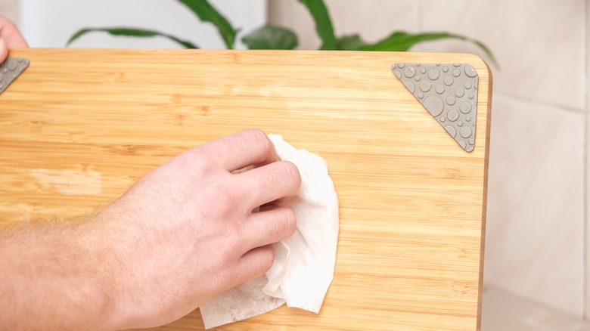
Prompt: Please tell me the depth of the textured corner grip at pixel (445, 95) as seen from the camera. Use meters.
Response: 0.595 metres, roughly.

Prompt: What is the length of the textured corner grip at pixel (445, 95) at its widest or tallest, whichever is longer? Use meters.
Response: 0.068 metres end to end.

